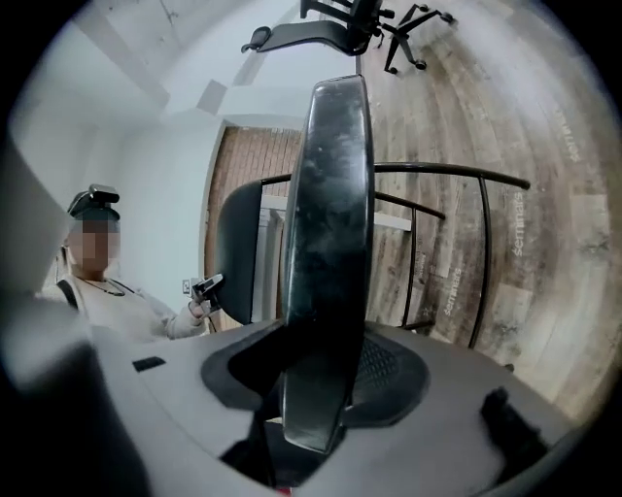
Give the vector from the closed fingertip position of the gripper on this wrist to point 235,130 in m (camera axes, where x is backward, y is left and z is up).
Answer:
(-1.074, 0.795, 1.266)

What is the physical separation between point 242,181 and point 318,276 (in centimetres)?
150.8

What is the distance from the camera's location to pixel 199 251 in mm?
1160

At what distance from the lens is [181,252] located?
1.110 metres

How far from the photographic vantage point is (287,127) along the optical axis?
1230 mm

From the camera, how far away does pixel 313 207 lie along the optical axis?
0.238 ft

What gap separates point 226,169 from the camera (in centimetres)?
121.7

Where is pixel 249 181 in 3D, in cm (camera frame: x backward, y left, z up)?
(-126.3, 60.6, 63.1)

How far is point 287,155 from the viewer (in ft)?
4.219

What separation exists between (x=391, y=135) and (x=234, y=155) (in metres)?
1.392

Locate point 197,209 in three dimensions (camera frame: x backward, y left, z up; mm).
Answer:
(-1098, 1033, 342)

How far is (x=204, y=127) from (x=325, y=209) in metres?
1.852

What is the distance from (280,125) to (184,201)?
3.869 ft

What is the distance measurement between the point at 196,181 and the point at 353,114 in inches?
61.62

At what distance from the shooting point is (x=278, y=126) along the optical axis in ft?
3.976

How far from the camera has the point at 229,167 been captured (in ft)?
4.002

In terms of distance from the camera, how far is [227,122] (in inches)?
42.98

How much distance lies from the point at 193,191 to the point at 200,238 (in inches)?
17.17

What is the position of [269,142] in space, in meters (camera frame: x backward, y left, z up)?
(-1.248, 0.431, 1.048)
